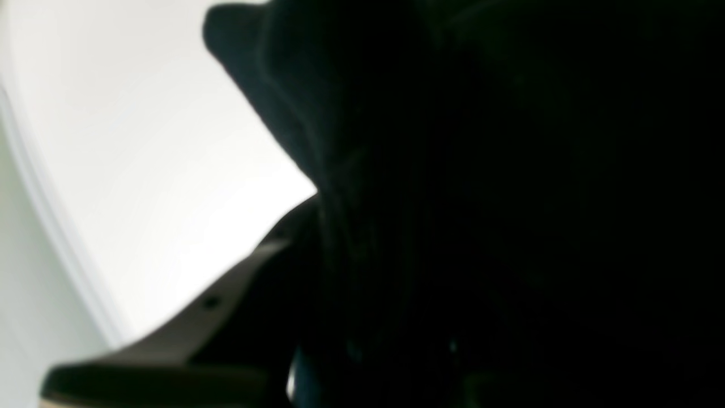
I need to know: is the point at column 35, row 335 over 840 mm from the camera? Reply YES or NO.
NO.
